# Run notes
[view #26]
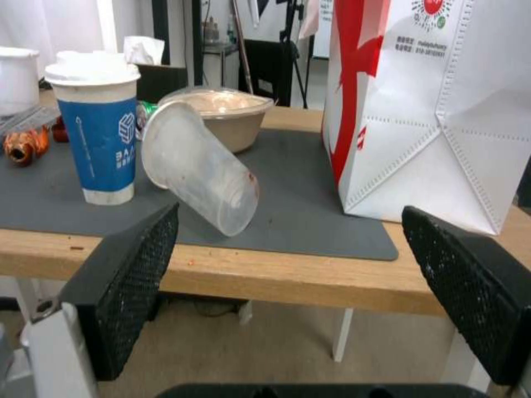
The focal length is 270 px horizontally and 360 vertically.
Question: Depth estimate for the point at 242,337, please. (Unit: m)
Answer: 1.200 m

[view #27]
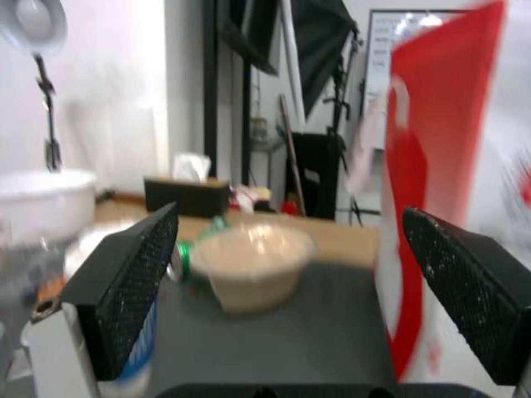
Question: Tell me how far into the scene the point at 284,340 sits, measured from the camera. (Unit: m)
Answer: 0.368 m

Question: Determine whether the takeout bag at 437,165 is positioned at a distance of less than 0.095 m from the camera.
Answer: no

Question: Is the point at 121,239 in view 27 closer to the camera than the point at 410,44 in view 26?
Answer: yes

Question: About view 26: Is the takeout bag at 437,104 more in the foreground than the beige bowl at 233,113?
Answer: yes

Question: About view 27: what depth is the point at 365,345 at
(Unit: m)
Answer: 0.363 m

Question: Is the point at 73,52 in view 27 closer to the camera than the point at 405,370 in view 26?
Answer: yes

